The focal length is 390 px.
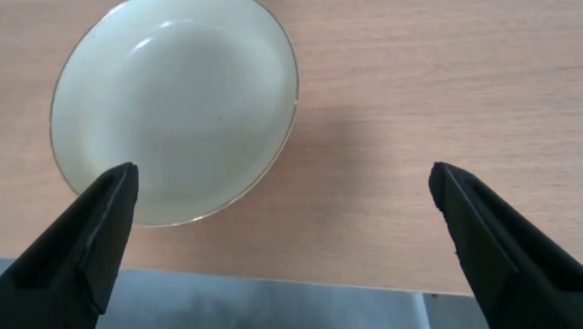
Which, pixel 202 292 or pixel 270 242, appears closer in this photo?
pixel 270 242

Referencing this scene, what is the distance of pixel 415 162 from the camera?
19.4 centimetres

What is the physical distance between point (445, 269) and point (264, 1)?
176 millimetres

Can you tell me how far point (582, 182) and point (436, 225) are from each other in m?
0.07

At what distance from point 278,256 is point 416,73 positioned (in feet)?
0.38

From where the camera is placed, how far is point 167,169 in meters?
0.20

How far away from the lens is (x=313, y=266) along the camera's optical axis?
180 millimetres

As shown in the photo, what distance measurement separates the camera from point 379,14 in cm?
22.6

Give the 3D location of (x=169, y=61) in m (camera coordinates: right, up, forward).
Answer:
(-0.072, 0.060, 0.227)

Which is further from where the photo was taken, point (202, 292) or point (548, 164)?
point (202, 292)

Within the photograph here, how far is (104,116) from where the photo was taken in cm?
21.8

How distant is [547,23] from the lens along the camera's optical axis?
0.21m

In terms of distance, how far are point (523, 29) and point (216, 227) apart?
18.6 cm

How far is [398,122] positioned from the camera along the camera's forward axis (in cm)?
20.2

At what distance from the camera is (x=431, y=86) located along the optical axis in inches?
8.18

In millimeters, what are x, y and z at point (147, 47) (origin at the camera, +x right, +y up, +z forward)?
(-85, 69, 229)

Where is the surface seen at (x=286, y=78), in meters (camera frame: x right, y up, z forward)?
(-0.003, 0.045, 0.208)

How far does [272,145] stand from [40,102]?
0.15m

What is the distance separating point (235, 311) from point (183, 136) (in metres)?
0.81

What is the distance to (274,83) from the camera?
0.22 metres

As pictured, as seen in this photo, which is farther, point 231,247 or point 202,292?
point 202,292
